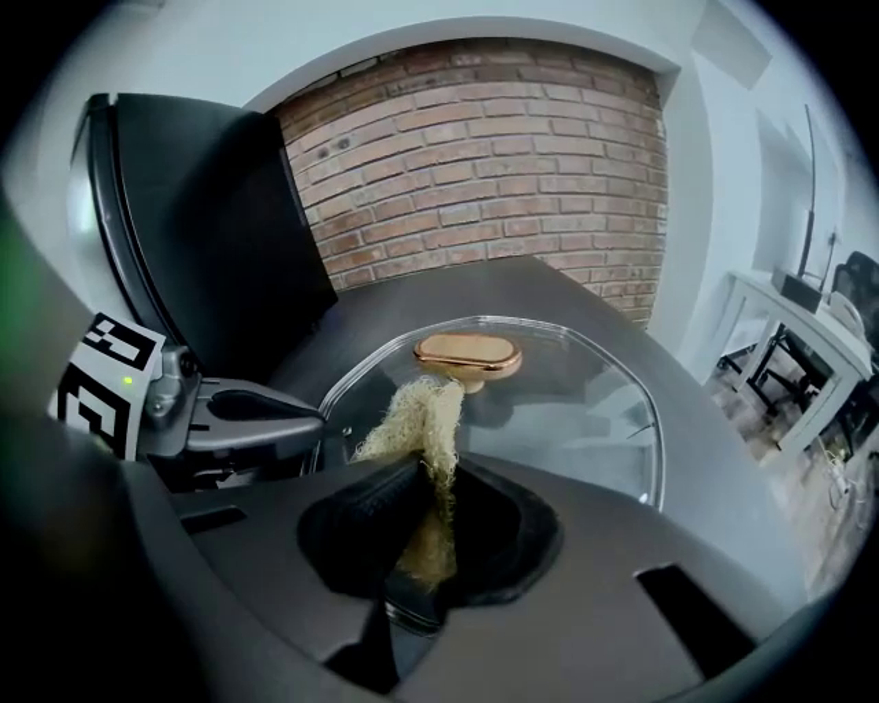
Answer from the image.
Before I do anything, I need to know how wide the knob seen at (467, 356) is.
4 centimeters.
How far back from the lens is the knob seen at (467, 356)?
13 centimeters.
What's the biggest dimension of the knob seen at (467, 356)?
7 centimeters.
